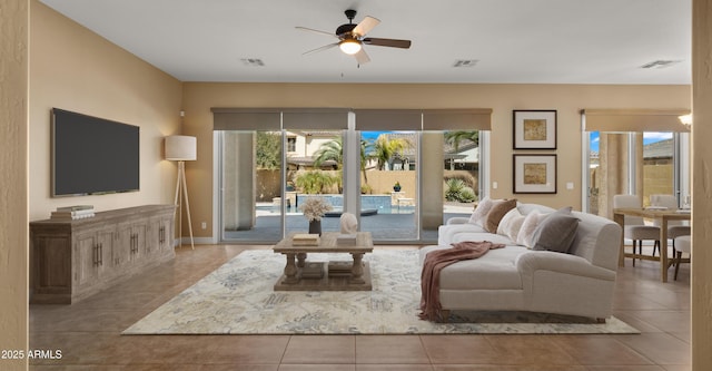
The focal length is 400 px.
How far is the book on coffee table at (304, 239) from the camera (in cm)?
401.2
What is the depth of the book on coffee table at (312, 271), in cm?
436.9
